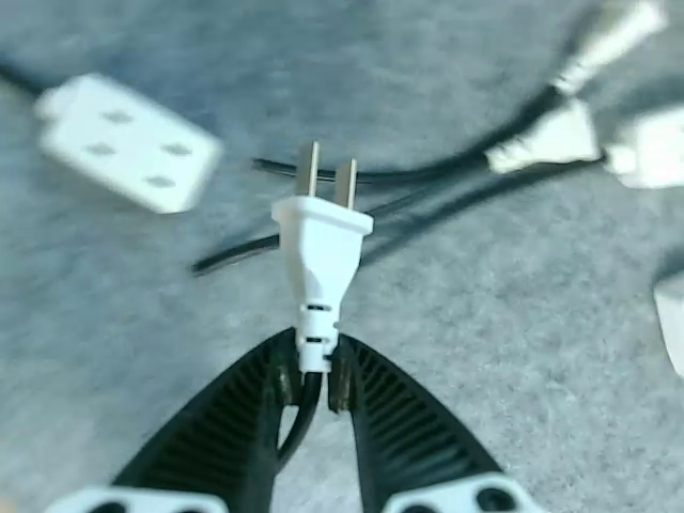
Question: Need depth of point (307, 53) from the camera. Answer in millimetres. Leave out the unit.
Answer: 186

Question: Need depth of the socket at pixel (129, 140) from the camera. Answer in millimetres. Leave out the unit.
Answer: 167

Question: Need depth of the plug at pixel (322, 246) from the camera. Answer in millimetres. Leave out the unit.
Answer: 119

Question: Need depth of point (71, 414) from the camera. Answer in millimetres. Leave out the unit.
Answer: 196

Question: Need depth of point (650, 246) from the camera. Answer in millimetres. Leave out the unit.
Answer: 220

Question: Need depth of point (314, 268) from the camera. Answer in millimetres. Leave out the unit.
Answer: 119

